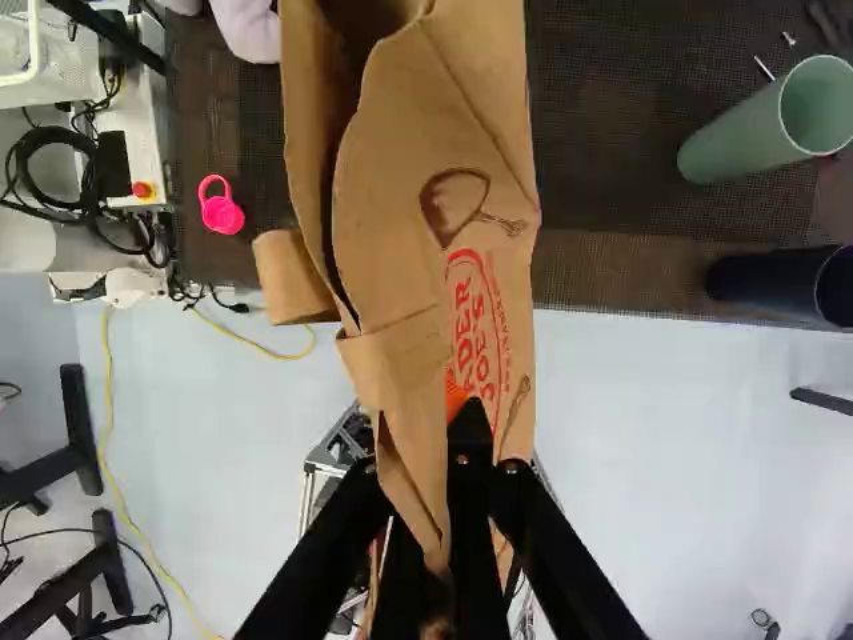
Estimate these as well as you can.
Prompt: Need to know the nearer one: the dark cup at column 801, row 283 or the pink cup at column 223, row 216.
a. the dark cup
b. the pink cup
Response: a.

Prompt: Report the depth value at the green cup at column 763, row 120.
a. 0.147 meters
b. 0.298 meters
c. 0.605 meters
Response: b.

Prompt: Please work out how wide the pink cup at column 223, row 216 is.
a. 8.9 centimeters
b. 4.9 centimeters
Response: b.

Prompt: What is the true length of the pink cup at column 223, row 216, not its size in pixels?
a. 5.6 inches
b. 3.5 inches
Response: b.

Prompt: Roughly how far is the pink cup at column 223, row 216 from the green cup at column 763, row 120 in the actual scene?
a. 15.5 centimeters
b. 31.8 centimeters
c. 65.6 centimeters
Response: c.

